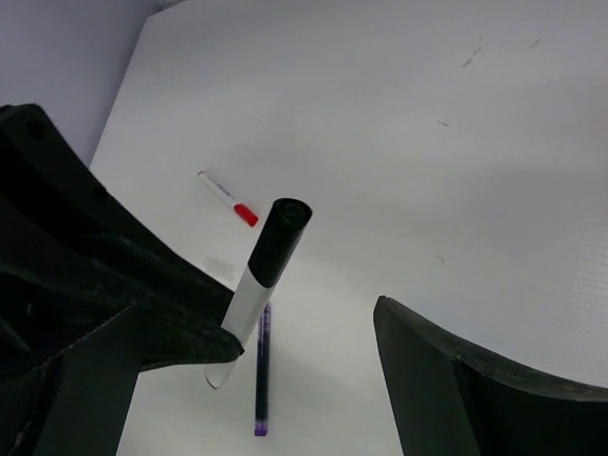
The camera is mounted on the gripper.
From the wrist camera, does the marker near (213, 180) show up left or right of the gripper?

Left.

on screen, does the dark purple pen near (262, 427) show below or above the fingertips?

Below.

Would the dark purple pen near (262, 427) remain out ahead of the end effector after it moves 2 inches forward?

No.

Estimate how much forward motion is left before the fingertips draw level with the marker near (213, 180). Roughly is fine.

Roughly 0.29 metres.

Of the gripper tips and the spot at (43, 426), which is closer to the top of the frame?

The gripper tips.

